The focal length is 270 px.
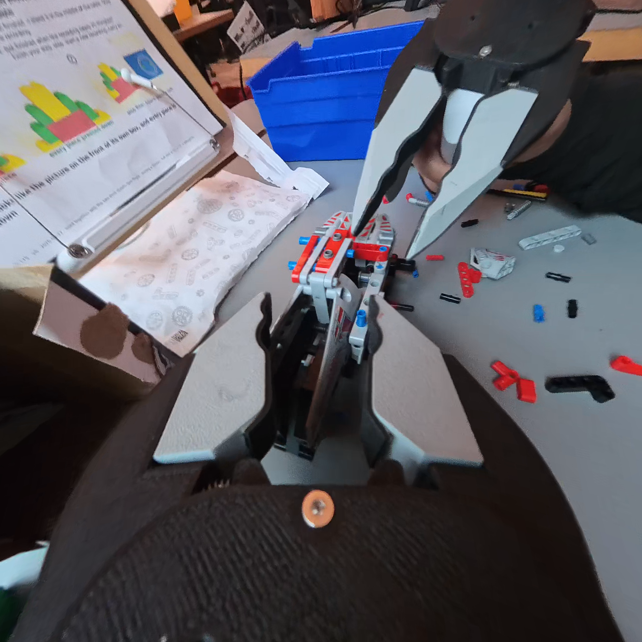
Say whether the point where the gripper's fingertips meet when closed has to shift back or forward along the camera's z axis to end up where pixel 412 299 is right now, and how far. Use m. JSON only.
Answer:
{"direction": "forward", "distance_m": 0.083}

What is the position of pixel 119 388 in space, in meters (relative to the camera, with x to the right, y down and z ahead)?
(-0.148, 0.049, 0.198)

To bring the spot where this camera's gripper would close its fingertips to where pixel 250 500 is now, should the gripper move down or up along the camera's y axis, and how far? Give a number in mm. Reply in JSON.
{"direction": "down", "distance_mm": 49}

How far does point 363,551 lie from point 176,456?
44 millimetres

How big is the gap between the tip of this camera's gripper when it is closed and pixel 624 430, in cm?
19.6

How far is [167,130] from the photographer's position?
284mm

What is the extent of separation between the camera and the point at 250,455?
2.78 inches

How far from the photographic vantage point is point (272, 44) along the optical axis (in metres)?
0.628

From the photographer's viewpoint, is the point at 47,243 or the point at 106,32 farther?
the point at 106,32

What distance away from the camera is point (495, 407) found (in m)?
0.074

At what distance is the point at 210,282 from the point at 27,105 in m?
0.188

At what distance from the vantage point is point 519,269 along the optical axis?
23.7 centimetres

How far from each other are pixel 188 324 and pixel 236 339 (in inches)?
6.90

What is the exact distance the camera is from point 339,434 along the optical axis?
179 millimetres

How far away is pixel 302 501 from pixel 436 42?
9.07 inches

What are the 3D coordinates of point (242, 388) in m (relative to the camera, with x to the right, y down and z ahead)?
(-0.023, 0.020, 0.079)

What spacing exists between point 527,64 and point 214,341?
20.6 cm

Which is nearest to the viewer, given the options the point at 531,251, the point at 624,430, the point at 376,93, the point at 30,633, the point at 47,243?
the point at 30,633

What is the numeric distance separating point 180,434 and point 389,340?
7.0 centimetres

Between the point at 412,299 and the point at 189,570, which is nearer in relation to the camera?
the point at 189,570

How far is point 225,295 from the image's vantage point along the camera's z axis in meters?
0.271

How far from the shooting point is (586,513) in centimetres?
14.0

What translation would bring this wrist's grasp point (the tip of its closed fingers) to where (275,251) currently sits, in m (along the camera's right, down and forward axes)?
(-0.051, -0.062, 0.148)

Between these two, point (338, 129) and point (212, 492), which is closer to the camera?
point (212, 492)

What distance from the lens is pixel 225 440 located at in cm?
6.5

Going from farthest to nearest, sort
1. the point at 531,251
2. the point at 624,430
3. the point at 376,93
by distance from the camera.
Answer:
the point at 376,93 → the point at 531,251 → the point at 624,430

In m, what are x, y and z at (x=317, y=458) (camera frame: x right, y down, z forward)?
(-0.002, 0.088, 0.172)
